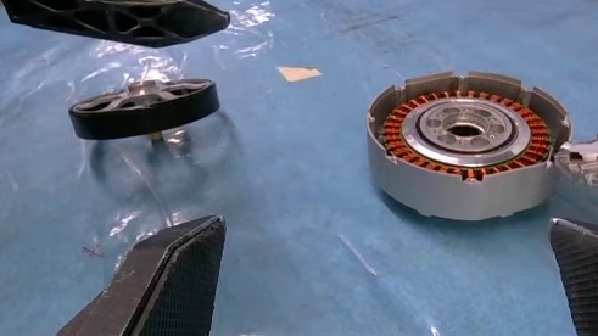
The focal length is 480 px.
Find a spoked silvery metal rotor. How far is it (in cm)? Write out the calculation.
Pixel: (149, 107)
Edge pixels: (69, 114), (219, 106)
Apparent size = √((219 - 69)² + (114 - 106)²) = 150 px
Actual size ≈ 7.4 cm
Distance = focal length · actual size / apparent size = 480 · 7.4 / 150 = 23.7 cm
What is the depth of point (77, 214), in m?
0.230
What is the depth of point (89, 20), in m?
0.168
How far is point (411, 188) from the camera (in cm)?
20.0
